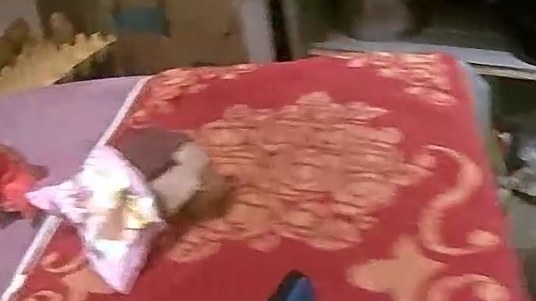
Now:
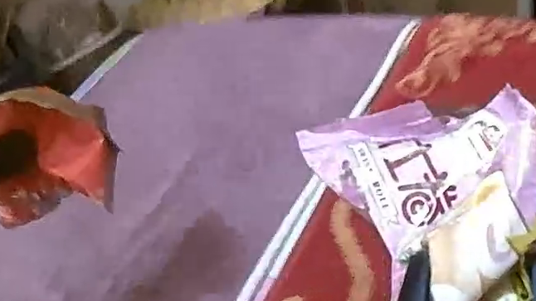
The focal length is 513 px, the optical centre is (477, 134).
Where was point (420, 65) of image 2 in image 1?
[144, 107]
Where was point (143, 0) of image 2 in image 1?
out of view
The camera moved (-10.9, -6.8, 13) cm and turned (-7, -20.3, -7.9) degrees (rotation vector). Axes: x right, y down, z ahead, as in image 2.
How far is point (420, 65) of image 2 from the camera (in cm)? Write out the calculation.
Same point in image 1: (144, 107)
Lens distortion: too large to triangulate
Depth by eye ≈ 37.5 cm
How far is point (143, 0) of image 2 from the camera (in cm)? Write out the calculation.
Same point in image 1: out of view, so can't triangulate
Depth by eye ≈ 74.8 cm
